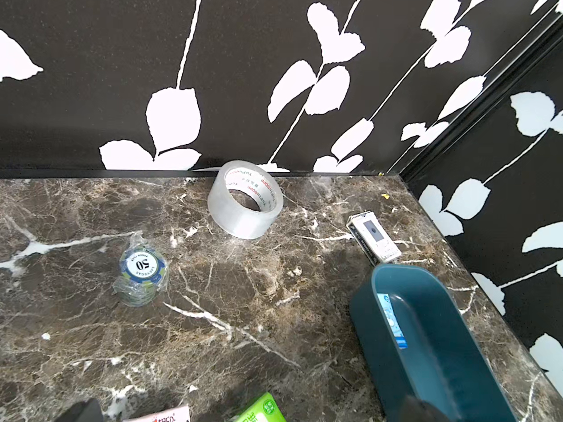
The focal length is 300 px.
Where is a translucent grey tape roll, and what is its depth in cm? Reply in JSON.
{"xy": [245, 222], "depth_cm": 39.8}
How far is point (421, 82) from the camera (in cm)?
53.9
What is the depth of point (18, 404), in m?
0.229
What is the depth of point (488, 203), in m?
0.688
